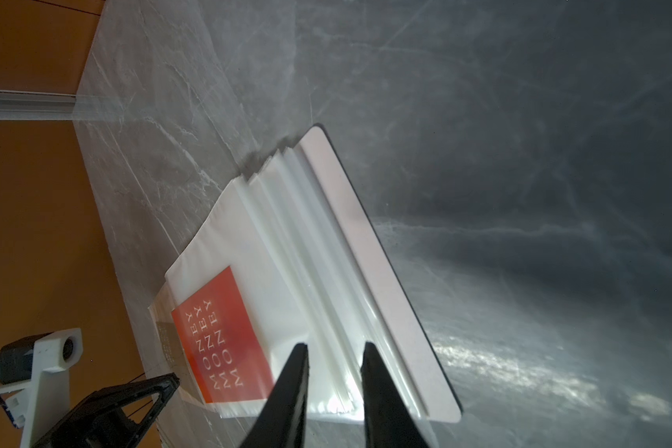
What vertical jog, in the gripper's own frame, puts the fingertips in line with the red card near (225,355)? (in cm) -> 12.9 centimetres down
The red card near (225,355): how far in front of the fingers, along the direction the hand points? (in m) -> ~0.093 metres
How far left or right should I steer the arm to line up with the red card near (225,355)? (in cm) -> 9.9 centimetres left
